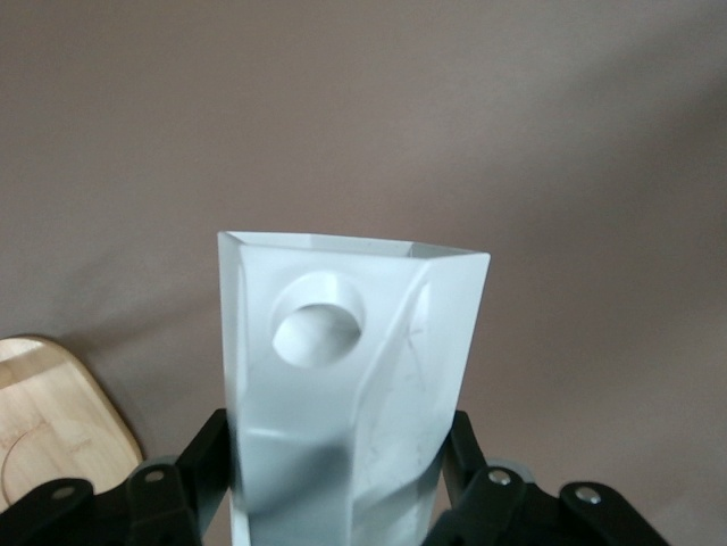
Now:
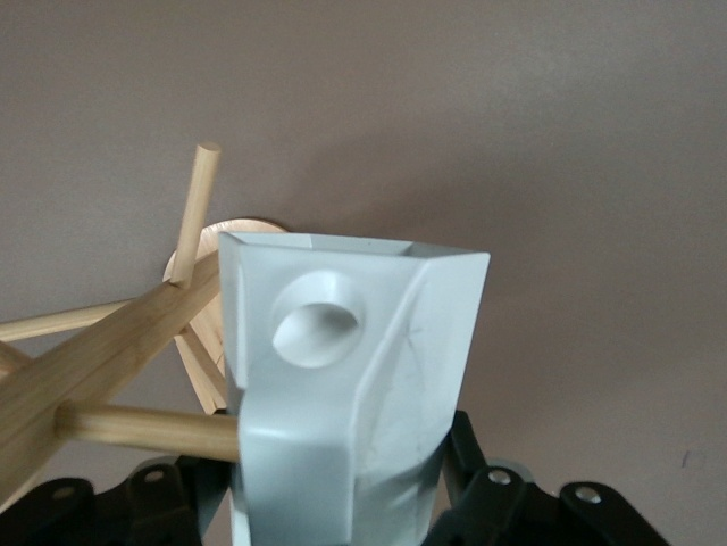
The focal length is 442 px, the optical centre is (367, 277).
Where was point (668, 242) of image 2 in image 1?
hidden
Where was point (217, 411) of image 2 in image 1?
on the gripper
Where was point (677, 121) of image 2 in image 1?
[372, 197]
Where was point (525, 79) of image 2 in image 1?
[231, 188]
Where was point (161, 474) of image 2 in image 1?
on the gripper
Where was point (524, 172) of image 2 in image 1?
hidden
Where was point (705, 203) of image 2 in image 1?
hidden
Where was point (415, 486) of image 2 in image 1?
moved
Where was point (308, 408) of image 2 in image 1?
moved
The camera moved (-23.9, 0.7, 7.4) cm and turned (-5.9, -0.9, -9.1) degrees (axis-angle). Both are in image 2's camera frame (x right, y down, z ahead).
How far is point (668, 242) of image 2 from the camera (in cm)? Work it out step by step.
Same point in image 1: hidden, so can't triangulate
Depth by eye ≈ 40.1 cm
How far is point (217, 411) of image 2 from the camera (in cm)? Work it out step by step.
Same point in image 1: it moves with the camera, so can't triangulate
Depth by eye ≈ 14.8 cm
